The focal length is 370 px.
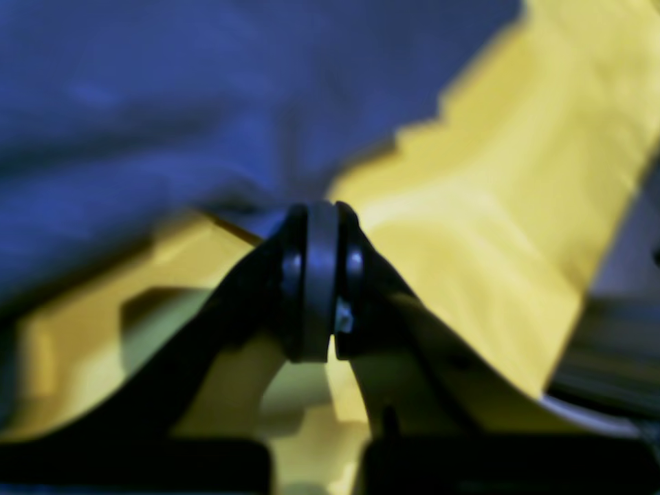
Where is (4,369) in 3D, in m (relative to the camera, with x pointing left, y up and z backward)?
(0.103, -0.039, -0.112)

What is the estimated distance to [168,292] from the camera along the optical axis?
0.128 metres

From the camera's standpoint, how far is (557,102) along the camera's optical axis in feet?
0.702

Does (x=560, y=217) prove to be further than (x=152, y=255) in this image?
Yes

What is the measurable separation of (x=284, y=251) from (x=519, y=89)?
0.582 feet

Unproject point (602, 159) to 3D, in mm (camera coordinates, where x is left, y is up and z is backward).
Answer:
(-161, 52, -227)

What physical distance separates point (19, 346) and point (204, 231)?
69mm

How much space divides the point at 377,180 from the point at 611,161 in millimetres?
165

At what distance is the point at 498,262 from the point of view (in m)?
0.187

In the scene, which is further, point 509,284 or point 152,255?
point 509,284

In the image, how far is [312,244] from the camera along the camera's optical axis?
9.5 centimetres

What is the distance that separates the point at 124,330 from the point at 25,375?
0.105 ft

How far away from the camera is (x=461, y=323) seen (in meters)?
0.173

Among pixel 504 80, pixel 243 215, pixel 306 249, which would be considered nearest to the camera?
pixel 306 249

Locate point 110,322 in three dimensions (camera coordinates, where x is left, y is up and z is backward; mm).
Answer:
(74, -25, -122)

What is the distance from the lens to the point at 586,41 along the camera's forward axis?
0.229m

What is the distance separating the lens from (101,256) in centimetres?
12.2

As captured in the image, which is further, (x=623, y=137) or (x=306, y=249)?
(x=623, y=137)

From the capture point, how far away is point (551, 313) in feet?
0.644

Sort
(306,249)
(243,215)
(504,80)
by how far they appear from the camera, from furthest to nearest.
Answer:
(504,80) > (243,215) > (306,249)

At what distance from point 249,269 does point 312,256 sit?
16 mm

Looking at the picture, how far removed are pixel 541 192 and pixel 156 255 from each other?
19.1cm

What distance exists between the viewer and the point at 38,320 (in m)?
0.116
